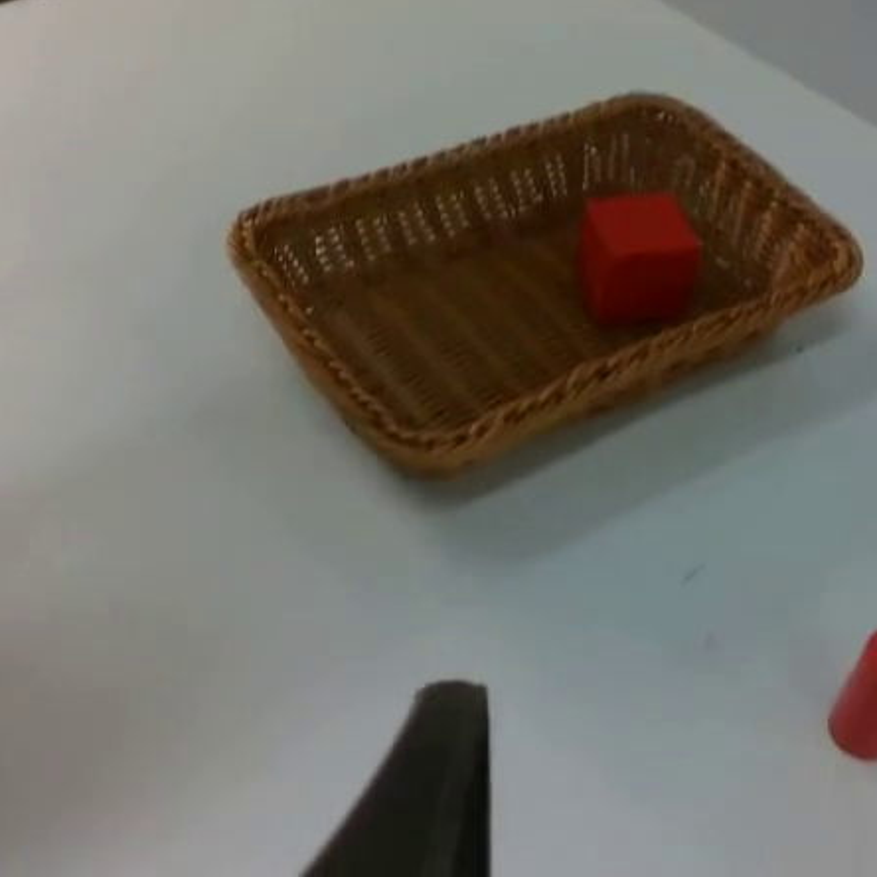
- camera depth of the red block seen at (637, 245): 60.3cm.
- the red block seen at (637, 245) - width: 6.2cm.
